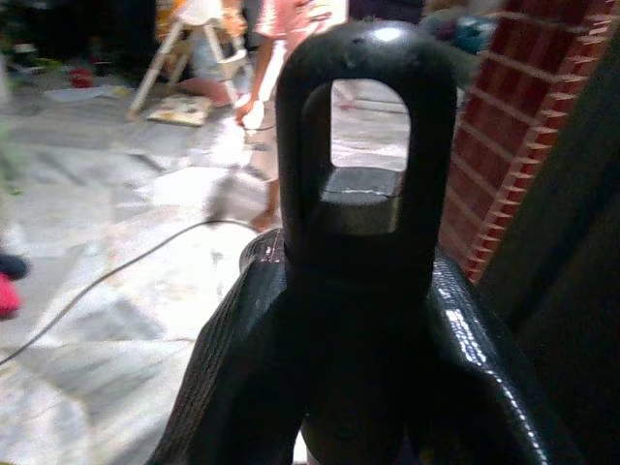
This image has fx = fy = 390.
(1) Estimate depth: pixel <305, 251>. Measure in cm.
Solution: about 6.1 centimeters
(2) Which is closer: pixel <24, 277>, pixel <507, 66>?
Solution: pixel <507, 66>
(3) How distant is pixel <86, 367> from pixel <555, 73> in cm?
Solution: about 102.5 centimeters
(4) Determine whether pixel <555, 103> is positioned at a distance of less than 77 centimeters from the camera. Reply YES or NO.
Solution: YES
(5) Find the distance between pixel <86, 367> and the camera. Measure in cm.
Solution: about 89.5 centimeters
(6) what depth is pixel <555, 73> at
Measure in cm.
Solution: about 43.6 centimeters
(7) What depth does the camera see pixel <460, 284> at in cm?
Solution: about 6.7 centimeters
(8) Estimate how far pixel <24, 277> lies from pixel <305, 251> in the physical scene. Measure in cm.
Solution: about 128.4 centimeters
